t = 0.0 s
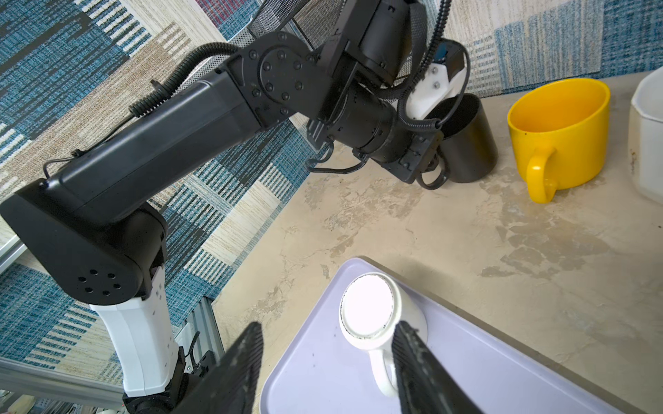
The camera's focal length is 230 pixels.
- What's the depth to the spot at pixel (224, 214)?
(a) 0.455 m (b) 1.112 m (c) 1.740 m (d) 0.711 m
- d
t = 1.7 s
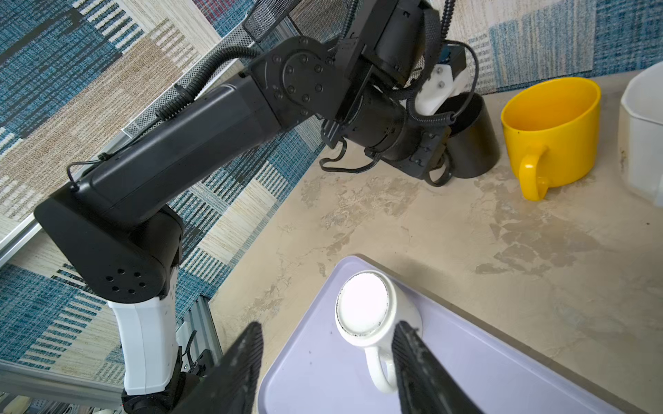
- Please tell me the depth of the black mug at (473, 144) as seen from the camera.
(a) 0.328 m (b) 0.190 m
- a
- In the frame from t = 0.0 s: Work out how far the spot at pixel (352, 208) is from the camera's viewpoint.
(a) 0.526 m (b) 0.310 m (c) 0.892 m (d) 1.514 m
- a
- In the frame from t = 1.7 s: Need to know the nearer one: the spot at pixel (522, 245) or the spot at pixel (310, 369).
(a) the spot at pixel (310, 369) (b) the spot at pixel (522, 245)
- b
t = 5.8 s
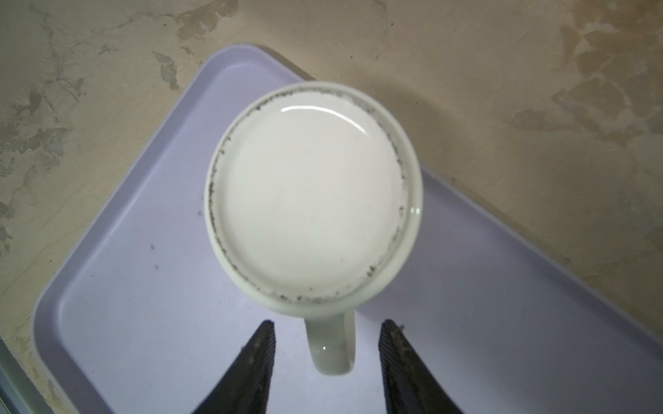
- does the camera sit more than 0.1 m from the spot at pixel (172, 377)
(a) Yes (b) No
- a
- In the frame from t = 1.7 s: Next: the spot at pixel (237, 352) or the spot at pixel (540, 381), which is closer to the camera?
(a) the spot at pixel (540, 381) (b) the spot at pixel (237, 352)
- b
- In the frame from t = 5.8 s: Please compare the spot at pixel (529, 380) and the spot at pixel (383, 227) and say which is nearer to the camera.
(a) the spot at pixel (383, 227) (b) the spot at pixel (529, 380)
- a
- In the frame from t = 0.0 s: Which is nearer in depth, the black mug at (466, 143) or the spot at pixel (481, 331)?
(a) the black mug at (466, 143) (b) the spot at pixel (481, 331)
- b
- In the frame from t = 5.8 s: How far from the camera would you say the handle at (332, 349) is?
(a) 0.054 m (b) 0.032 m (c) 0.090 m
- c
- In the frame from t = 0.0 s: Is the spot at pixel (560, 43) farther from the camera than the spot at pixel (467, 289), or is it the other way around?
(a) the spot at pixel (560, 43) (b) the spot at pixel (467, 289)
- a
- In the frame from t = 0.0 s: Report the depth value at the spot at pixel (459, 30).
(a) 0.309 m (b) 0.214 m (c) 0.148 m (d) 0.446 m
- d
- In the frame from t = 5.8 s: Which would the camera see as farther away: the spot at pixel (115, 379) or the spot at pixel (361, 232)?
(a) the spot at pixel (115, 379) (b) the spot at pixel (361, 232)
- a
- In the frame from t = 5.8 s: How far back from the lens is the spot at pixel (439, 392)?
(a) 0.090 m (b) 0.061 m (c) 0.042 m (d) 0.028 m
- b
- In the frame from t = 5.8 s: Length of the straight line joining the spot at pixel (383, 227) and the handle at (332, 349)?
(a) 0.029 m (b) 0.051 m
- b
